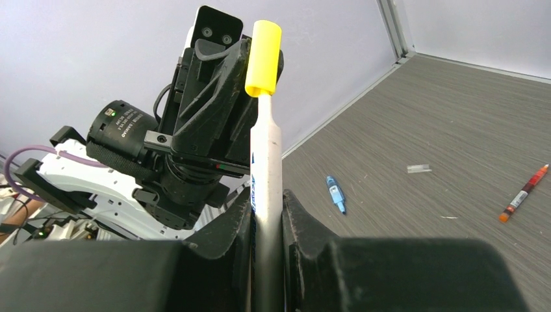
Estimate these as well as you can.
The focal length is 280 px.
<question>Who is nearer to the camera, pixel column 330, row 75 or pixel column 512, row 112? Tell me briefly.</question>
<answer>Pixel column 512, row 112, I think.</answer>
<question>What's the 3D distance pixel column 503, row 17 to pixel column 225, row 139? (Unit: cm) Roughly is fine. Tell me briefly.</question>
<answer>Close to 68 centimeters.</answer>
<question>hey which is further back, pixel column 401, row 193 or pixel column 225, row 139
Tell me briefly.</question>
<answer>Pixel column 401, row 193 is deeper.</answer>
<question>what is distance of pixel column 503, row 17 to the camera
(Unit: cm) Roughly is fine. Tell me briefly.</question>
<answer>Looks like 55 centimeters.</answer>
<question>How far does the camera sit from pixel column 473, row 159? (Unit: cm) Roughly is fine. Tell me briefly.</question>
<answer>About 52 centimeters from the camera.</answer>
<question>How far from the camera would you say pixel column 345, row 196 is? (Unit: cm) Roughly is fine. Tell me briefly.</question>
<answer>62 centimeters or so.</answer>
